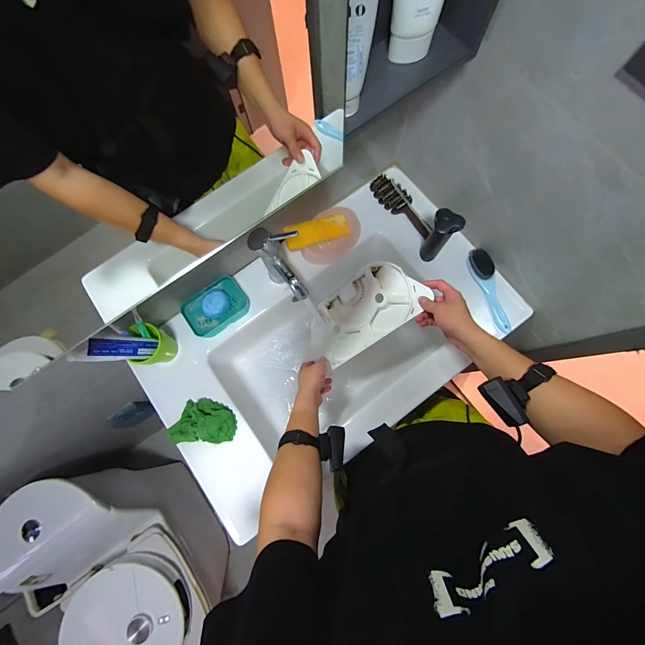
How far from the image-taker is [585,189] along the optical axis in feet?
1.493

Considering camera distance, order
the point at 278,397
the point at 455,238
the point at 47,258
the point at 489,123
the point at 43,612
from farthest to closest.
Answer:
the point at 47,258, the point at 43,612, the point at 278,397, the point at 455,238, the point at 489,123

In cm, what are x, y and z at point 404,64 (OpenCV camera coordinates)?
(11.1, -34.8, 42.2)

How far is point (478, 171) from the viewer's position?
1.912 feet

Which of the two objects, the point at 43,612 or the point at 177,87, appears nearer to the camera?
the point at 177,87

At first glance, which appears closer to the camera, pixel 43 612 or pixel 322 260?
pixel 322 260

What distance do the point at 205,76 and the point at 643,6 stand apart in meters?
0.662

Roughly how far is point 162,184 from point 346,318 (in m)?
0.495

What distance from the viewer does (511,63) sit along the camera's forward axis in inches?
16.82

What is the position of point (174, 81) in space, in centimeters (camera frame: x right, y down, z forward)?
(-28.2, -45.9, 59.6)

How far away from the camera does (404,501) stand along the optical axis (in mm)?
408

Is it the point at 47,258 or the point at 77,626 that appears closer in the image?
the point at 77,626

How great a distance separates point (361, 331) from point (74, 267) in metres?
1.579

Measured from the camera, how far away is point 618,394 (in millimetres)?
1388

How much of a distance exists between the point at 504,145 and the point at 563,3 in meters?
0.180

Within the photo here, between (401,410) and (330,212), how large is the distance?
0.462 m

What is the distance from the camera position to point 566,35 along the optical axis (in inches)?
14.27

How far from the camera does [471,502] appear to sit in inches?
15.48

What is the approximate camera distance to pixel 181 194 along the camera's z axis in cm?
72.6

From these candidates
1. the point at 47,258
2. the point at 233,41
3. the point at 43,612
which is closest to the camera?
the point at 233,41

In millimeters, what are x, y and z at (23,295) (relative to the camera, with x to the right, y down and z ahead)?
(-1389, -127, 1452)

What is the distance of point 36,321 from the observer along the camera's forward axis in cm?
146.6

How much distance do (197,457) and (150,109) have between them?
681 millimetres
